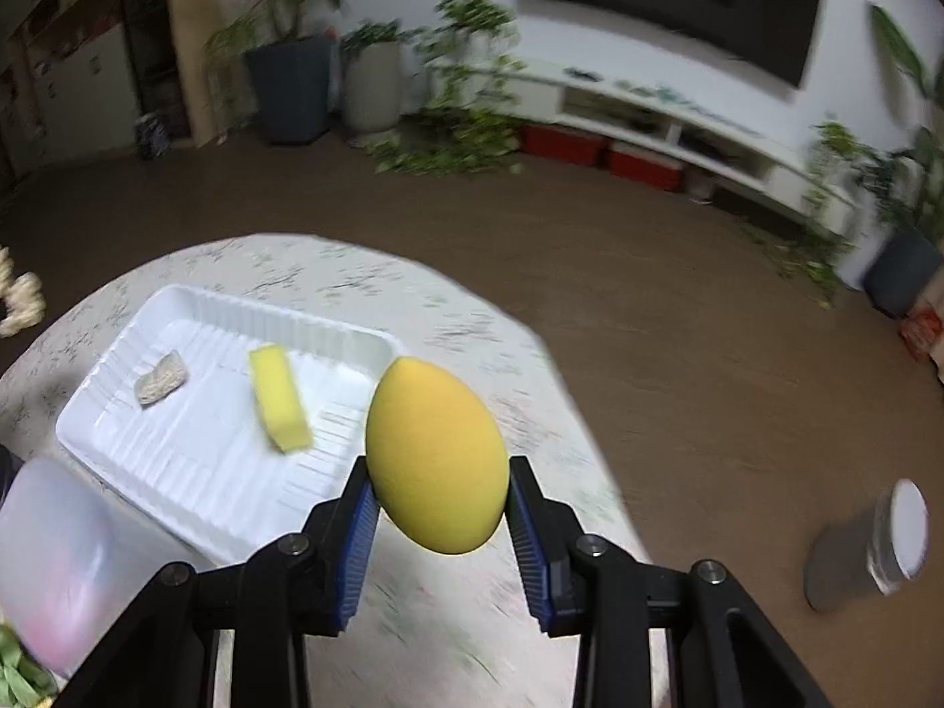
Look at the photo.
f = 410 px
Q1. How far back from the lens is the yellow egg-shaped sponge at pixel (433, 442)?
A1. About 3.5 in

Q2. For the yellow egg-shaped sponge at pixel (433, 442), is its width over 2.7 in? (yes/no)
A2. No

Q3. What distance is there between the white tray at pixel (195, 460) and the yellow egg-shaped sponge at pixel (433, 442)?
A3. About 10.1 in

